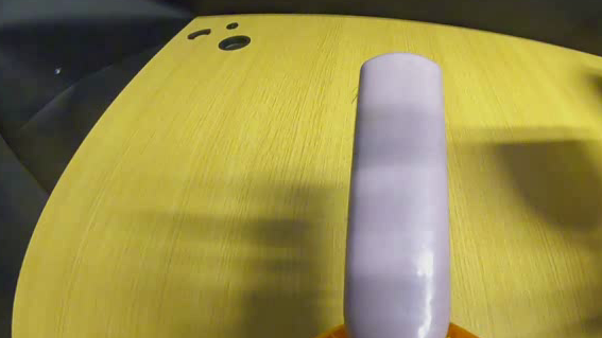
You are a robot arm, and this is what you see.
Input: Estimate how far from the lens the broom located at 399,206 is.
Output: 4.3 in
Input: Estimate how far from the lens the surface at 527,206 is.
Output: 12.0 in
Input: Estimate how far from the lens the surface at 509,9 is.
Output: 20.5 in
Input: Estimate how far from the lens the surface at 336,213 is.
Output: 12.8 in
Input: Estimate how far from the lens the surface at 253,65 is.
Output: 21.0 in
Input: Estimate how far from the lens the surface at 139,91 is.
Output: 20.5 in
